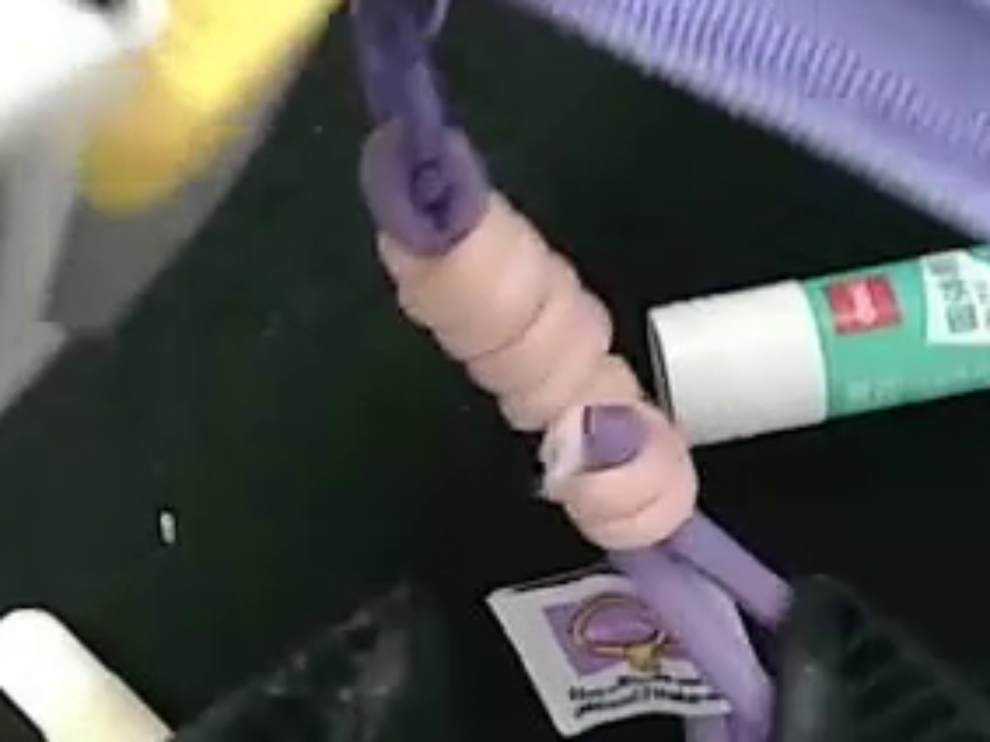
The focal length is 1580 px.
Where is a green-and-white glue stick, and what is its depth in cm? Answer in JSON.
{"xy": [795, 355], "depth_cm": 22.0}
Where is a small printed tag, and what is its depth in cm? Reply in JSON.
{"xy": [599, 656], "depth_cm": 22.1}
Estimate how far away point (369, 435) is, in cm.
23.1
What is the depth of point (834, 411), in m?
0.224
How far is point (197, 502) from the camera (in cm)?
22.9
